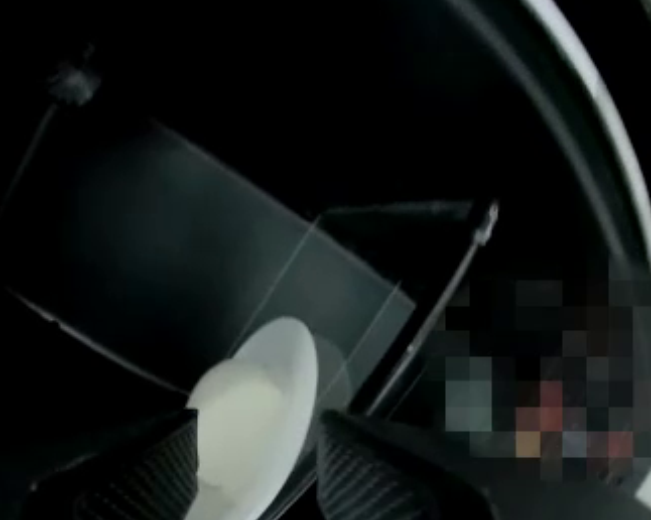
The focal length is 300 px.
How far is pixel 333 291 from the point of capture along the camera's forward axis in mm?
354

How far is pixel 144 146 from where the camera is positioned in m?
0.27

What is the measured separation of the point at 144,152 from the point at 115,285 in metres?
0.15

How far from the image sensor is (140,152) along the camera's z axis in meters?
0.27

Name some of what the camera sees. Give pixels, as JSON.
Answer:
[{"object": "clear glass shelf", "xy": [293, 279]}, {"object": "plate", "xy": [263, 392]}]

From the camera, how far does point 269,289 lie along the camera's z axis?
13.02 inches

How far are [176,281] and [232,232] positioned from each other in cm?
8.1

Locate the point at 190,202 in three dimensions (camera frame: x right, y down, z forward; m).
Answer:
(-0.138, -0.062, 0.293)

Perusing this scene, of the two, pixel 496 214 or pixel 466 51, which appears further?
pixel 496 214

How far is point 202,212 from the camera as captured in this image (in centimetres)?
29.8

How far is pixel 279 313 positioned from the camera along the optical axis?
0.34 metres

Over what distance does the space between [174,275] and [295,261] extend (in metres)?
0.13

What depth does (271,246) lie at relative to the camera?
327mm

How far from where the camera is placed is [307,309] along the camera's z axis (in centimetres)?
34.5

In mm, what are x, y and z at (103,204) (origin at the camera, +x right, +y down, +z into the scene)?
(-227, -61, 260)

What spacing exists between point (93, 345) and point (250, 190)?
9.86 inches
